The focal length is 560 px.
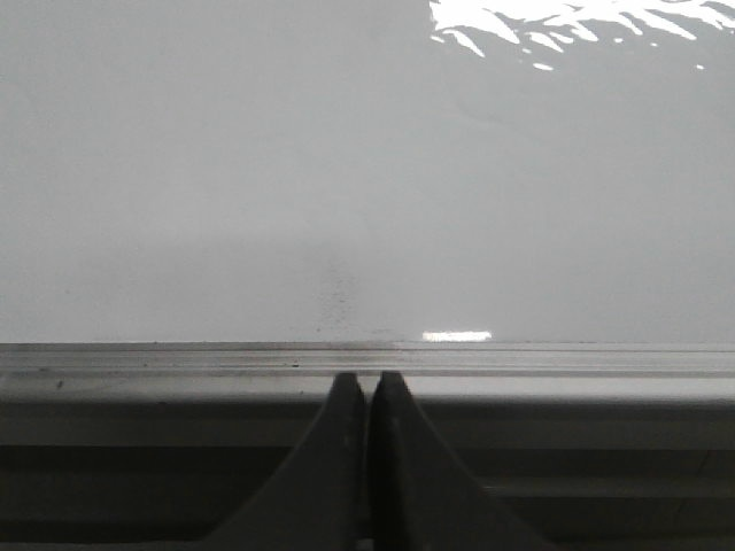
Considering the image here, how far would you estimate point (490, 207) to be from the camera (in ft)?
0.627

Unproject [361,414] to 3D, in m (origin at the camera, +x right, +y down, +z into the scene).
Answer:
(-0.001, 0.027, 0.094)

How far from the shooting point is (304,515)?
66 mm

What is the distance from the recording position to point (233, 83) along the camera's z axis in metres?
0.198

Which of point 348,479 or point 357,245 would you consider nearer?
point 348,479

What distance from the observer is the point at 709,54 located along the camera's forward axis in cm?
19.3

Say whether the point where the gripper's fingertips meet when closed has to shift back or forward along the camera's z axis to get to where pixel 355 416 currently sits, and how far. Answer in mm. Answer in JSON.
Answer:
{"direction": "back", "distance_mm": 24}

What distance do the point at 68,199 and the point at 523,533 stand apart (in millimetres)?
186

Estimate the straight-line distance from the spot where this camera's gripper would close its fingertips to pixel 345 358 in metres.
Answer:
0.073

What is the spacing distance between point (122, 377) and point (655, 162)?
0.189m

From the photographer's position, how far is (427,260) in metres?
0.190

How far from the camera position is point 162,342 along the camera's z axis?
0.191m

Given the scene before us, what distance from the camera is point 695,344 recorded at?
0.185m

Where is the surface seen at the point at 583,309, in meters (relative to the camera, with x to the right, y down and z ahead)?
(0.071, 0.019, 0.187)

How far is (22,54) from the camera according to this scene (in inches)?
7.93

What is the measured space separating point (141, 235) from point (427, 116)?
0.106 meters

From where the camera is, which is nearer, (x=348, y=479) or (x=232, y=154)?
(x=348, y=479)

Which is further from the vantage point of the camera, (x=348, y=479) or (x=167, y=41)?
(x=167, y=41)

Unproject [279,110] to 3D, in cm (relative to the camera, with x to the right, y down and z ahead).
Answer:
(-3.1, -4.9, 19.7)

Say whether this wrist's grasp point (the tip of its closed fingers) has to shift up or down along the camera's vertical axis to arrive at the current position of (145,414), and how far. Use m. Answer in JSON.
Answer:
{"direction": "down", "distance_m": 0.019}

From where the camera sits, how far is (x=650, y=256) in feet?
0.615

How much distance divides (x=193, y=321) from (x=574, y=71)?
0.508ft

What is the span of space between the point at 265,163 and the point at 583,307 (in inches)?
4.61

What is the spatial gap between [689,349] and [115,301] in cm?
19.0

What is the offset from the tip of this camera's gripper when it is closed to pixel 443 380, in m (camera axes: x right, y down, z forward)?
(0.025, 0.009, 0.071)
